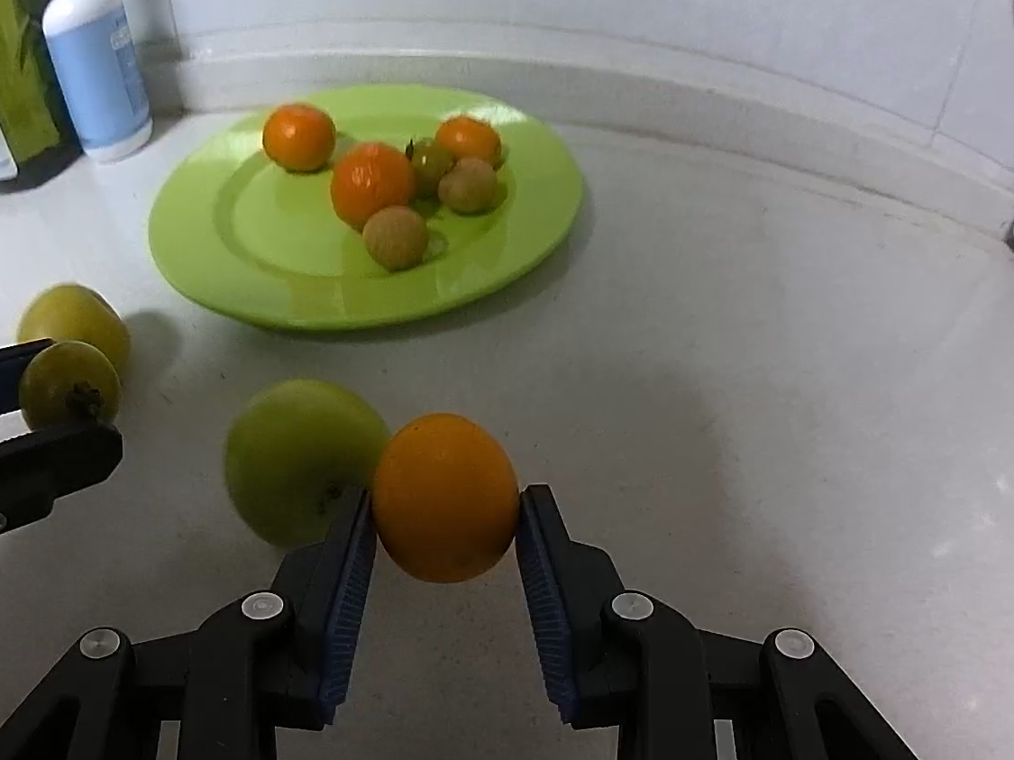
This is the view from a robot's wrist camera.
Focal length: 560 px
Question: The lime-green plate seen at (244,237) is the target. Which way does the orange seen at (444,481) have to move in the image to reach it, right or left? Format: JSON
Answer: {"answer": "left"}

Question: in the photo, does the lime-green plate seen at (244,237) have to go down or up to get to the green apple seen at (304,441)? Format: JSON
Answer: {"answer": "down"}

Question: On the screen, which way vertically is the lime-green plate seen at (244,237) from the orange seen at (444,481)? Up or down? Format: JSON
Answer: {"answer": "up"}

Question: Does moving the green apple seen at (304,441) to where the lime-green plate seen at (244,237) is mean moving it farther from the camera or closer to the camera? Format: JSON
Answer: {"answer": "farther"}

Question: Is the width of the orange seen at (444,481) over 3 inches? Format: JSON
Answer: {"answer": false}

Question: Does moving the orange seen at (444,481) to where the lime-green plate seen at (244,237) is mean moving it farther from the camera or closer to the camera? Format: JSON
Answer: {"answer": "farther"}

